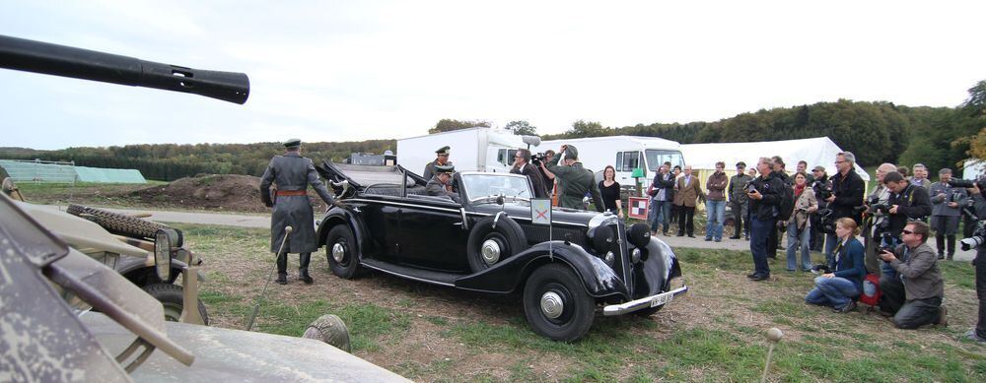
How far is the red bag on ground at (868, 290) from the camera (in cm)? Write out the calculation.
Edge pixels: (875, 273), (868, 307)
Real size ≈ 37.5 cm
Size in the image = √((875 − 868)² + (307 − 273)²) = 35 px
Focal length ≈ 530 px
Depth = focal length × real size ÷ size in the image = 530 × 37.5 ÷ 35 = 567.9 cm
